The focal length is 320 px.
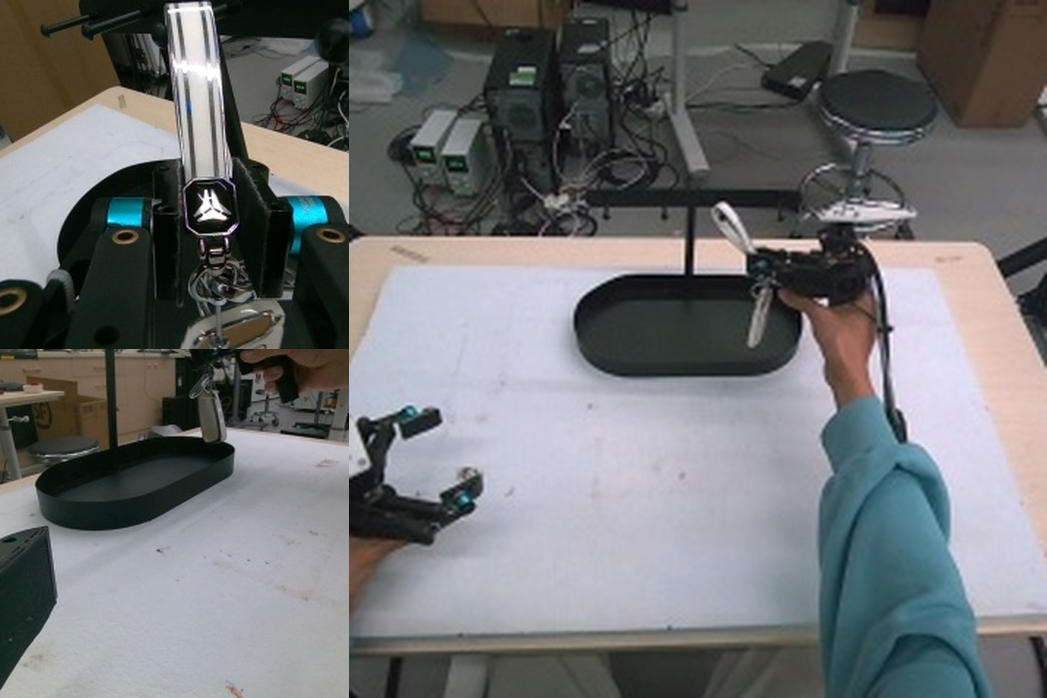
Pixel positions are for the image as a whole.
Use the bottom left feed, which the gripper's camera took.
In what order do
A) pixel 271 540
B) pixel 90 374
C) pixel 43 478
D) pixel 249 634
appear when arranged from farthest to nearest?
1. pixel 90 374
2. pixel 43 478
3. pixel 271 540
4. pixel 249 634

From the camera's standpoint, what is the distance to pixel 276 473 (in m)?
0.454

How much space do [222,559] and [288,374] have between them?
281mm

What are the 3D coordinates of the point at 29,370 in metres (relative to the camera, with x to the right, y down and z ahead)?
(-1.031, -1.095, 2.232)

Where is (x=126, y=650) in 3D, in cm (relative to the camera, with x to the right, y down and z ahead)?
(-2.8, 7.3, 18.0)

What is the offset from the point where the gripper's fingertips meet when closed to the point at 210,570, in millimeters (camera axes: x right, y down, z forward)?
(19, 30, 134)

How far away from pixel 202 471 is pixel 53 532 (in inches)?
7.16

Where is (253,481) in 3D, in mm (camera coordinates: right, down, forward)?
(106, -55, 422)

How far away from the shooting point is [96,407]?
2.125 metres

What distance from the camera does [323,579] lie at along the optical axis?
237 mm

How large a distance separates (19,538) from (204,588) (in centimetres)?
16.8

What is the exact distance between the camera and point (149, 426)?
330.1cm

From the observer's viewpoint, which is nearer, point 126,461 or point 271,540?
point 271,540

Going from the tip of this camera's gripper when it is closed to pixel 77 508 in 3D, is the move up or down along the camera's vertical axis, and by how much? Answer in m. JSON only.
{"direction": "up", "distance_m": 0.022}

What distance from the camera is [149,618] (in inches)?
7.95

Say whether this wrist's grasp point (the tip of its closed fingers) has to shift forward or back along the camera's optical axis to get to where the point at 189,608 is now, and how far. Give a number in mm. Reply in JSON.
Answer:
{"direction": "forward", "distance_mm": 97}

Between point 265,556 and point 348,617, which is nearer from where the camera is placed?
point 348,617

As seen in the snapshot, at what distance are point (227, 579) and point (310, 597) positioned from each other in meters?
0.058

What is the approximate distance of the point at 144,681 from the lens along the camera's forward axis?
0.163 metres

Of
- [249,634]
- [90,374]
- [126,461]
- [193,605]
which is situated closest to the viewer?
[249,634]

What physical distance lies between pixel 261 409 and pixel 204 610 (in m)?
4.076

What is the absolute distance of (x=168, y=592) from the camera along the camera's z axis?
0.225 meters

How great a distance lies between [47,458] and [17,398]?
1.265ft

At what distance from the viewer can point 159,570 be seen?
0.248 m

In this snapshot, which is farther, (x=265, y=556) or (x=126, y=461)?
(x=126, y=461)

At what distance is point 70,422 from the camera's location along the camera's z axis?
84.68 inches

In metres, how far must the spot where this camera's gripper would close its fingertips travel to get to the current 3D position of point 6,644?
0.068
